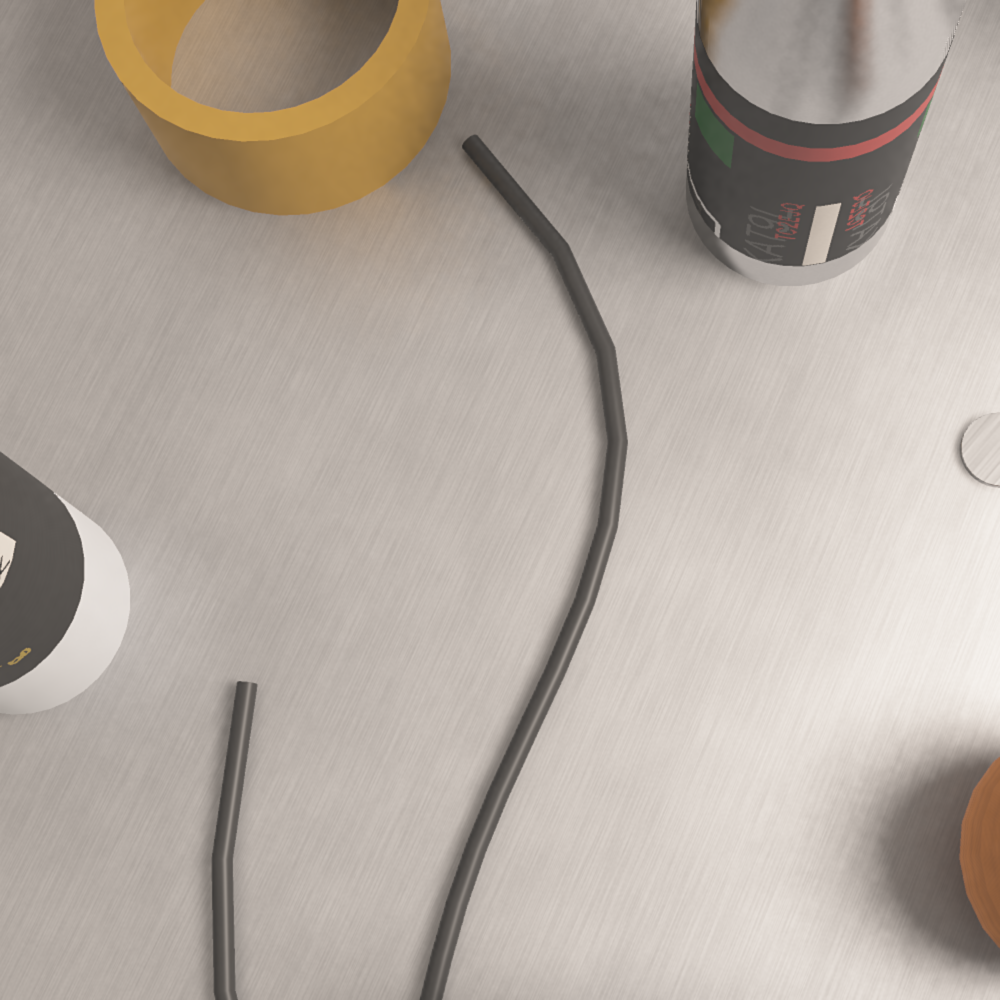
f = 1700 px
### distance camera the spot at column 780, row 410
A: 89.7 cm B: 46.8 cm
B: 46.8 cm

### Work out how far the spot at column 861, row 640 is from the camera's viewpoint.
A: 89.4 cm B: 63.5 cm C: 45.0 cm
C: 45.0 cm

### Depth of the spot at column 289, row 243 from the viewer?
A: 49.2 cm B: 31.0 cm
A: 49.2 cm

